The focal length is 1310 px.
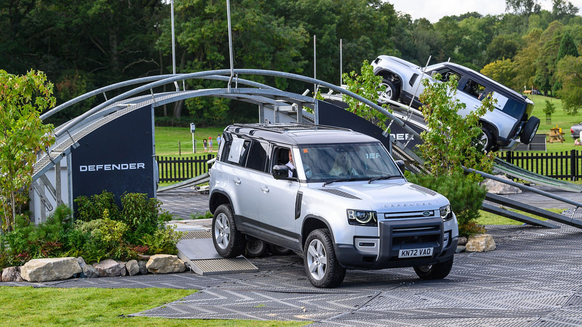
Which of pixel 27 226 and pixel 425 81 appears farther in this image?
pixel 425 81

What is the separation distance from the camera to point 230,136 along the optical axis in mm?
21734

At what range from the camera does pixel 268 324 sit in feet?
43.9

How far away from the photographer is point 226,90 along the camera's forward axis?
904 inches

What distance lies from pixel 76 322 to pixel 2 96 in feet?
20.0

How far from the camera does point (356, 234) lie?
15.9 m

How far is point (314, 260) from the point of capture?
1700cm

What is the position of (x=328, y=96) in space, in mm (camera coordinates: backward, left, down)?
(-40937, -1169, -2104)

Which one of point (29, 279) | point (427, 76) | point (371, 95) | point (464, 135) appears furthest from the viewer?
point (427, 76)

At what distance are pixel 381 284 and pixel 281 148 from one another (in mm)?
2771

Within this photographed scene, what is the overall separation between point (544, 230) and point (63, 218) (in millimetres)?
11883

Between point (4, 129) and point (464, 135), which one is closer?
point (4, 129)

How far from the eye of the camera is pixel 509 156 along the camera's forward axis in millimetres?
50500

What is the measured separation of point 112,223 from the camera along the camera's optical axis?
19859 mm

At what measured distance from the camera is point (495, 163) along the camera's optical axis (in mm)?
42594

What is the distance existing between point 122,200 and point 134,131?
126 centimetres

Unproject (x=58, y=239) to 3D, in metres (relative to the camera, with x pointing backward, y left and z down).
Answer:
(-19.19, 3.39, 1.11)

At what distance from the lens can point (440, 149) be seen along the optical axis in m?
25.4

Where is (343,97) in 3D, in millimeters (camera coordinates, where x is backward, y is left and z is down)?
(-31141, -1245, -1557)

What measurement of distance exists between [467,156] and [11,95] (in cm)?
1052

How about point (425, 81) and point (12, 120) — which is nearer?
point (12, 120)

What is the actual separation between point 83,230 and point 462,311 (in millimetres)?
7462

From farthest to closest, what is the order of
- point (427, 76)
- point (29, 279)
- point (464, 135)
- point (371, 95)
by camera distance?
point (427, 76) → point (371, 95) → point (464, 135) → point (29, 279)
